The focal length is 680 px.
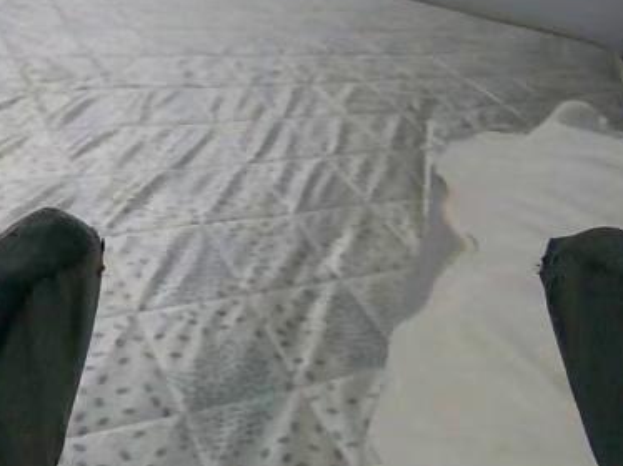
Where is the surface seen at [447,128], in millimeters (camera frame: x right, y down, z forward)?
(179, -139, 910)

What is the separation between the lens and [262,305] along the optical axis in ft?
1.856

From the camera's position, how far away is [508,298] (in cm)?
42.1

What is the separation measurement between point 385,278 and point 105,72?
47.0 cm

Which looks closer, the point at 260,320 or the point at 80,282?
the point at 80,282

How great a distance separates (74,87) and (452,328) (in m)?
0.584

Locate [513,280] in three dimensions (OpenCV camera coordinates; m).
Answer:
(0.127, 0.030, 0.435)

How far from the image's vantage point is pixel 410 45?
3.769ft

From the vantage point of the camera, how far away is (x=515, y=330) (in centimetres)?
39.9

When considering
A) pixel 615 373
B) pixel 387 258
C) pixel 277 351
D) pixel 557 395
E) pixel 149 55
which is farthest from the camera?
pixel 149 55

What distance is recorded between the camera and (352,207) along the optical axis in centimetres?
71.4

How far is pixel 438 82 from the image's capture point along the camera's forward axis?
3.392 ft

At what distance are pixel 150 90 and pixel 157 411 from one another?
490 millimetres

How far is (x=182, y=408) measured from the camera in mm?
465

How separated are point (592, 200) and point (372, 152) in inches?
14.02

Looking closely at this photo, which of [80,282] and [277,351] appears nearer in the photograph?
[80,282]

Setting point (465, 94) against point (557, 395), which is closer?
point (557, 395)

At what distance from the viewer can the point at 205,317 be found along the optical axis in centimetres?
54.0

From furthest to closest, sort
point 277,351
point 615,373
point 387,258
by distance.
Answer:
point 387,258
point 277,351
point 615,373

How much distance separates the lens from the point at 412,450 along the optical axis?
35.9 centimetres

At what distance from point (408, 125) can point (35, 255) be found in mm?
848

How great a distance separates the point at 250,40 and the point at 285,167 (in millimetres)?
362

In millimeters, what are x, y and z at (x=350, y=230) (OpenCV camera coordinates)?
(38, -3, 680)
